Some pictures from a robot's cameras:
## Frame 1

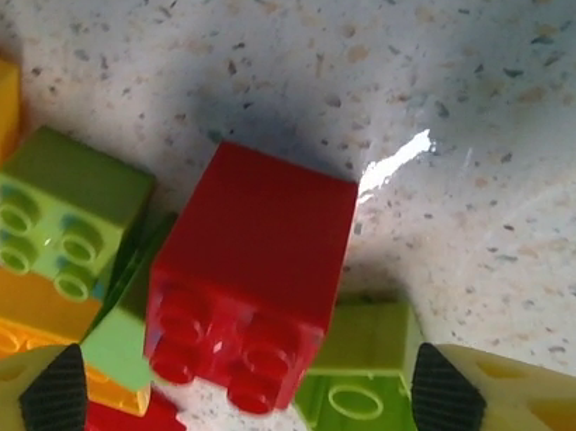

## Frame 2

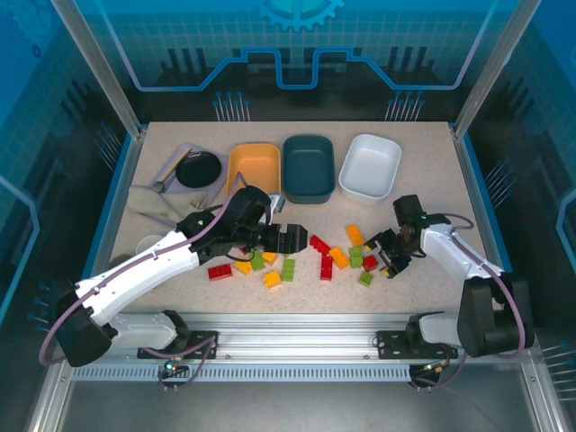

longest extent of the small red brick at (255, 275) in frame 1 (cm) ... 4.7
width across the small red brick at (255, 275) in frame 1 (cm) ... 3.1
